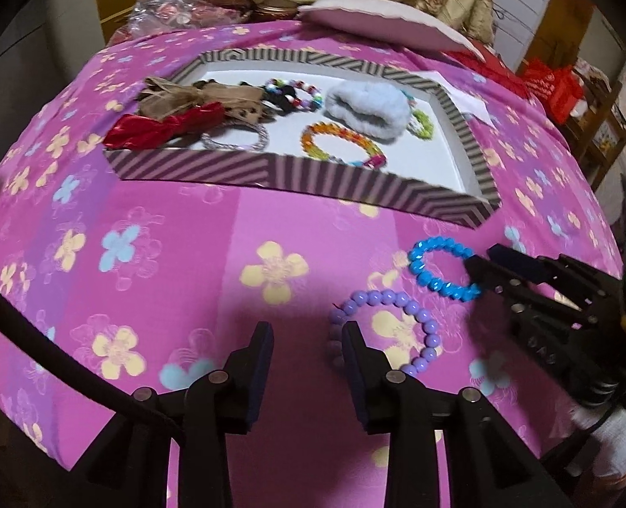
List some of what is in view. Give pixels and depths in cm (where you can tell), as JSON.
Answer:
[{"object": "purple bead bracelet", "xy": [392, 329]}, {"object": "pink floral bedspread", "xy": [150, 250], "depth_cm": 15.2}]

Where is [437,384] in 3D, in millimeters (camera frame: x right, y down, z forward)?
(80, 82, 133)

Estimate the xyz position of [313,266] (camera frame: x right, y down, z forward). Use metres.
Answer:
(0.000, 0.008, 0.161)

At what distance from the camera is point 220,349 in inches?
5.15

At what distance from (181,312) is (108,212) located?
119 millimetres

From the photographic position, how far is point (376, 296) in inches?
5.95

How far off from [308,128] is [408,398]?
219mm

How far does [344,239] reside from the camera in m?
0.173

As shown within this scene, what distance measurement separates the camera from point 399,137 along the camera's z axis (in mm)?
235

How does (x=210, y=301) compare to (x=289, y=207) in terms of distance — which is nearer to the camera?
(x=210, y=301)

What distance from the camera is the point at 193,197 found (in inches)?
6.93

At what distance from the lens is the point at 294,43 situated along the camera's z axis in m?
0.365

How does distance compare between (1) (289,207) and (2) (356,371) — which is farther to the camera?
(1) (289,207)

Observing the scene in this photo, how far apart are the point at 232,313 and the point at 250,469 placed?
0.308 ft

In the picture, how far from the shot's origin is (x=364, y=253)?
0.556ft

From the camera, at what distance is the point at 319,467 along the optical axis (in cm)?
10.5

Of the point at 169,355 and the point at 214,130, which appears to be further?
the point at 214,130

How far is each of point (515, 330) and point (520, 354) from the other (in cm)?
9.0
